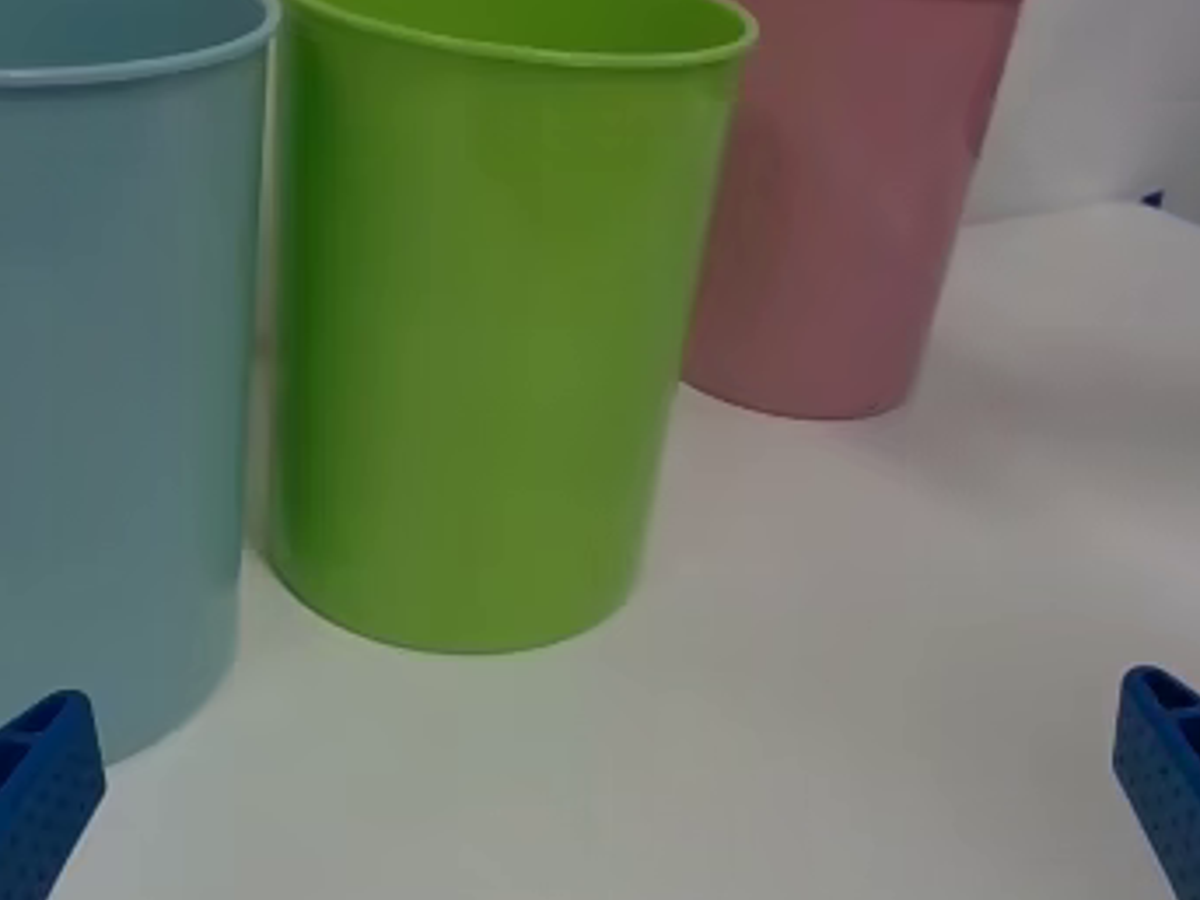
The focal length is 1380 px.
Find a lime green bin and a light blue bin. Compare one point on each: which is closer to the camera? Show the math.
Lime green bin: at (488, 250), depth ≈ 40.1 cm
Light blue bin: at (22, 250), depth ≈ 31.5 cm
Comparison: 31.5 < 40.1
Answer: light blue bin
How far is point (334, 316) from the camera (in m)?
0.427
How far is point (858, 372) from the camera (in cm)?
64.0
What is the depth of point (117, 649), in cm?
37.8
